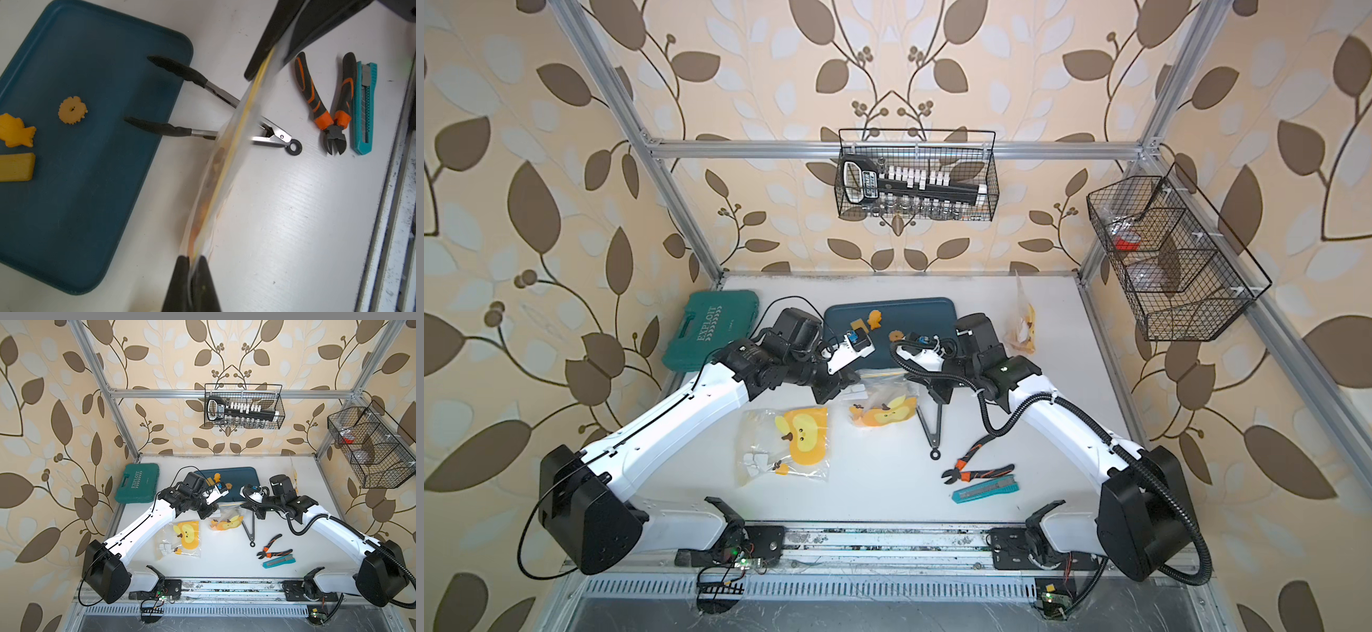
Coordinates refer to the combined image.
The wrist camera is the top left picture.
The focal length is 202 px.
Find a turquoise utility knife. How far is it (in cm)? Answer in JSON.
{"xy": [364, 106], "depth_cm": 30.8}
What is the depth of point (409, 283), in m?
0.256
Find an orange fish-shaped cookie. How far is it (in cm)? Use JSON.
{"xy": [11, 130], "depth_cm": 28.7}
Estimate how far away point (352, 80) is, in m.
0.304
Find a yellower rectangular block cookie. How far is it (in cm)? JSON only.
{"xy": [12, 167], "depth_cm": 28.0}
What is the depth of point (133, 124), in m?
0.295
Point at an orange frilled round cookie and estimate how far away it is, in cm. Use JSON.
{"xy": [73, 110], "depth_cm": 30.9}
